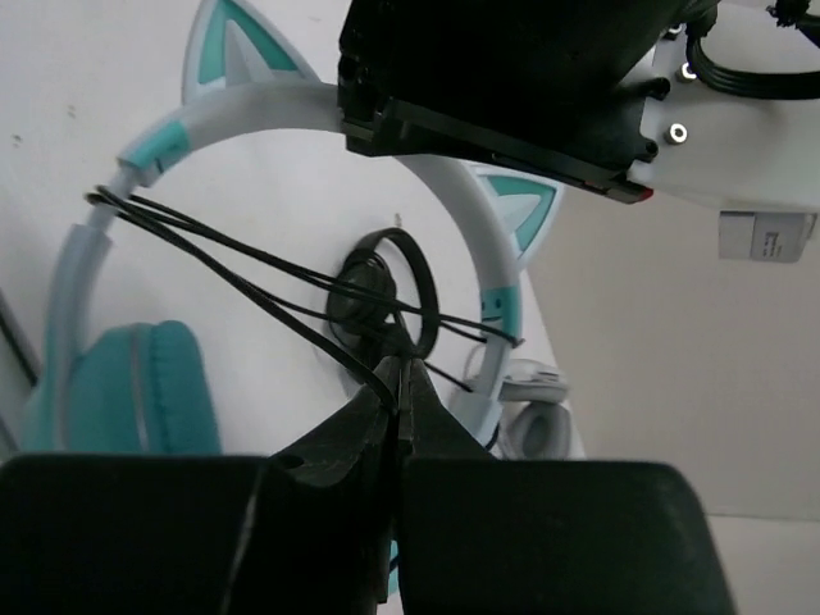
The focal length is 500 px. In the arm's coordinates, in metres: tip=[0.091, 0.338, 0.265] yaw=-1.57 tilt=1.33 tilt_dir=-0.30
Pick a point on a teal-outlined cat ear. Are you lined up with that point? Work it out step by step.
Teal-outlined cat ear: at (237, 48)
Where the gripper would land if lowered vertically: (92, 417)
Error right in the picture ≈ -0.042 m (measured parallel to the ground, though from here the point appears right of the landing spot)
Error up in the picture ≈ 0.118 m
Picture right, in the arm's axes = (cos(yaw), sin(yaw)) = (cos(-1.57), sin(-1.57)) = (0.001, -1.000)
Picture up, in the arm's axes = (-sin(yaw), cos(yaw)) = (1.000, 0.001)
Move = error right × picture right + error up × picture up = -0.042 × (0.001, -1.000) + 0.118 × (1.000, 0.001) = (0.118, 0.042) m
Target = tip + move = (0.091, 0.338) + (0.118, 0.042) = (0.209, 0.380) m
Length of the move = √(0.118² + 0.042²) = 0.125 m
Lined up (within 0.02 m)? 0.125 ≥ 0.02, so no
